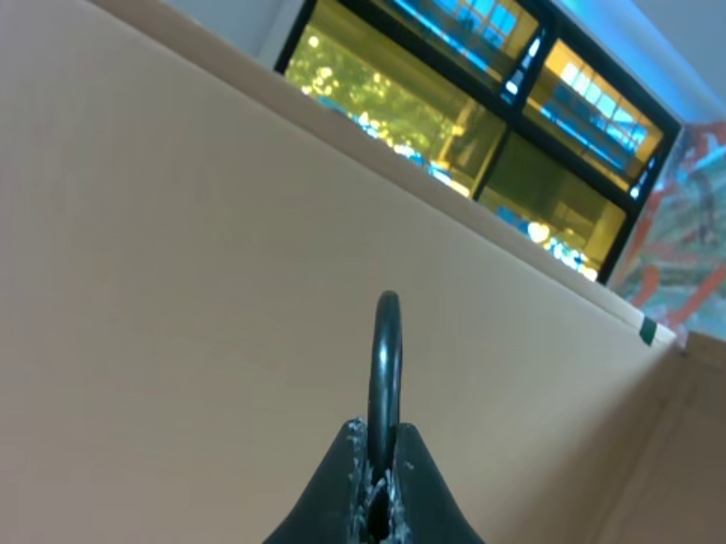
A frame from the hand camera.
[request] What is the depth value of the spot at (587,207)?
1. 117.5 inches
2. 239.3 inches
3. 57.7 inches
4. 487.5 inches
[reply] 1.
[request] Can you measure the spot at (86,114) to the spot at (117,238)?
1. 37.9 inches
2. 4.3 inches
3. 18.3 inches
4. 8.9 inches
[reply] 2.
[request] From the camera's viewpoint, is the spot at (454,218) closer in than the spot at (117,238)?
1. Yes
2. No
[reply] 2.
